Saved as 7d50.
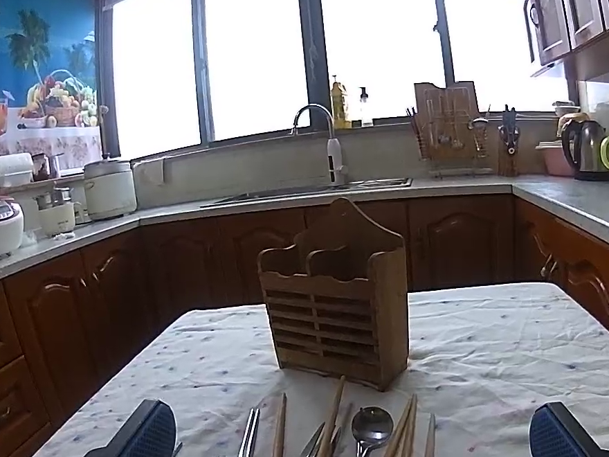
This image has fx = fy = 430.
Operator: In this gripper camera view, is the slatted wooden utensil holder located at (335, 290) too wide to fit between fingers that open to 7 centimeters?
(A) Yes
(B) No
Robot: (A) Yes
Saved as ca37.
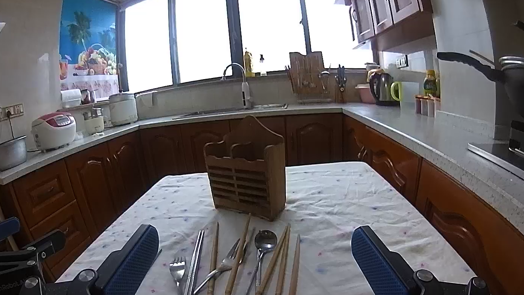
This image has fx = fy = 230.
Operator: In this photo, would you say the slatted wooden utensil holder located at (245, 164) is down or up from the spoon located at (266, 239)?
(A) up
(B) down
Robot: (A) up
